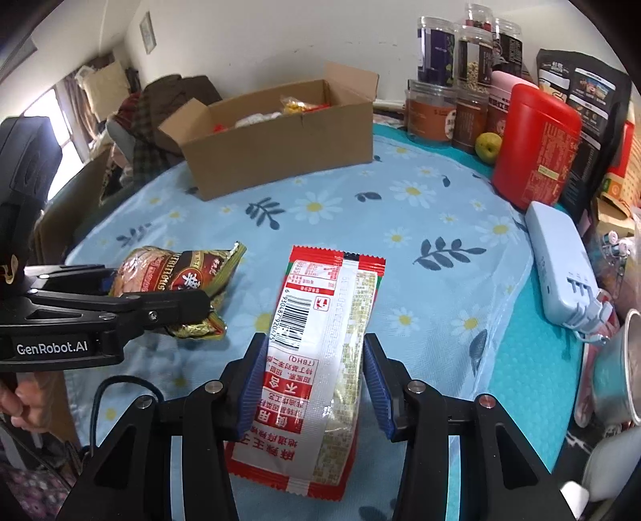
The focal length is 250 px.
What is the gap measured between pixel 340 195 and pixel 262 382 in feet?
0.68

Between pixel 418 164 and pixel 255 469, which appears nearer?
pixel 255 469

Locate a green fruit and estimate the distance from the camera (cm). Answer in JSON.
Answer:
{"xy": [489, 146], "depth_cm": 27.2}

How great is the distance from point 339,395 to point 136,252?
0.15 m

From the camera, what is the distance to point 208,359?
0.507 feet

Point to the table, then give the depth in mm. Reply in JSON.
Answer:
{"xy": [280, 230], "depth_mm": 229}

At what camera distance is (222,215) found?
26.1cm

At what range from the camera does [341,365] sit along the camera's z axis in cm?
10.9

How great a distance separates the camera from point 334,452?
8.9cm

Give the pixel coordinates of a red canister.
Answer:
(537, 148)

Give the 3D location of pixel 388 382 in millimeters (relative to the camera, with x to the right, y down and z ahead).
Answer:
(26, 39, 81)

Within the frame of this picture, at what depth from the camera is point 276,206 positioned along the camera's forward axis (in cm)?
25.4

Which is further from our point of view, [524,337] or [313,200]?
[313,200]

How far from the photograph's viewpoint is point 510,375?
0.12 m

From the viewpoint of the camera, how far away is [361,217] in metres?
0.23

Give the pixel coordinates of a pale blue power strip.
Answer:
[561, 261]

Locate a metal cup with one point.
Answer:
[625, 369]

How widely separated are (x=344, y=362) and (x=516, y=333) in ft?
0.46

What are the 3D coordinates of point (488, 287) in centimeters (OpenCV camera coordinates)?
(12.9, 1.0, 15.3)

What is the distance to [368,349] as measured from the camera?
4.13 inches

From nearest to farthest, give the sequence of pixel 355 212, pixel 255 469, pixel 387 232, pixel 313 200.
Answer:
pixel 255 469, pixel 387 232, pixel 355 212, pixel 313 200

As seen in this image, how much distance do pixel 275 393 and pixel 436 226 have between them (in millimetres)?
197
